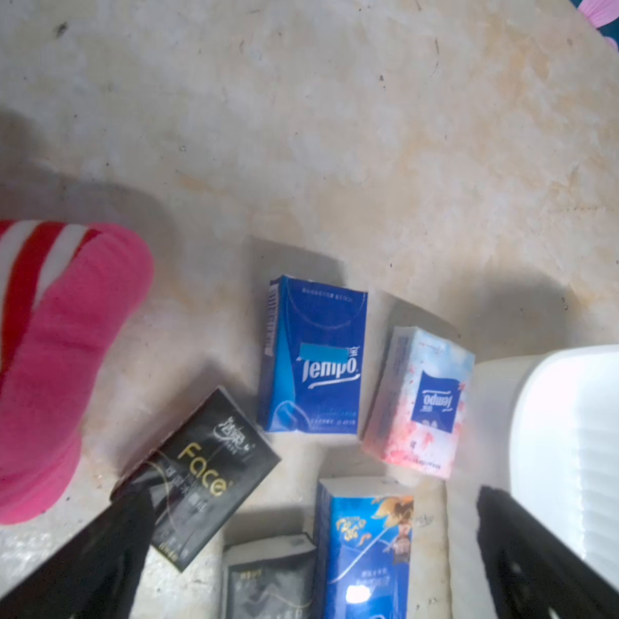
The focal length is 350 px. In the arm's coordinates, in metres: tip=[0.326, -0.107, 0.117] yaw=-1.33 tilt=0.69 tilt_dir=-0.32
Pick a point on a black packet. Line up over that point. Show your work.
Black packet: at (211, 462)
Where the gripper would land: (255, 439)
Offset right in the image ≈ -0.020 m
Offset up in the image ≈ -0.007 m
Image right, in the arm's axes = (cos(yaw), sin(yaw)) = (cos(-1.33), sin(-1.33)) = (0.238, -0.971)
Image up, in the arm's axes = (-sin(yaw), cos(yaw)) = (0.971, 0.238)
Move = offset right * image right + offset up * image up = -0.020 * (0.238, -0.971) + (-0.007) * (0.971, 0.238) = (-0.012, 0.018) m
Goal = tip + move = (0.326, -0.107) + (-0.012, 0.018) = (0.314, -0.089) m
Length of the move = sqrt((-0.012)^2 + 0.018^2) = 0.022 m
Lined up before moving (within 0.02 m)? 0.022 >= 0.02, so no
